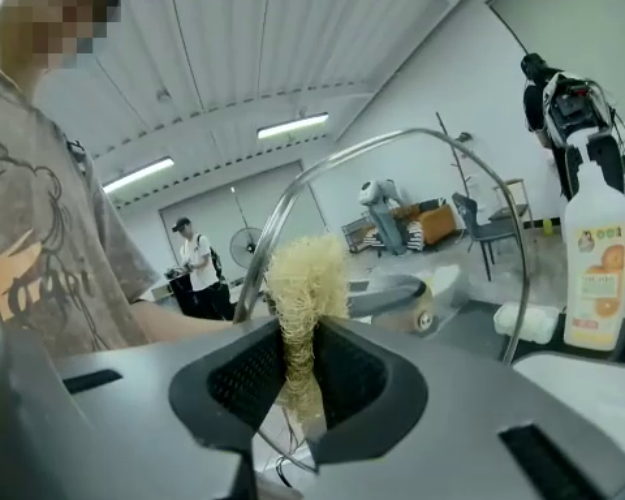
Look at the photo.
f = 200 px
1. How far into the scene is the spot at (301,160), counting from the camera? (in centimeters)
443.5
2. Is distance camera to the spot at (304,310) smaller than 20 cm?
yep
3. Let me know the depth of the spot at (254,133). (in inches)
121.7
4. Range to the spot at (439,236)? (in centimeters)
271.5
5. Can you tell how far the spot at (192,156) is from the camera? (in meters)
2.915
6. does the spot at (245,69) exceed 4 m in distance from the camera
nope
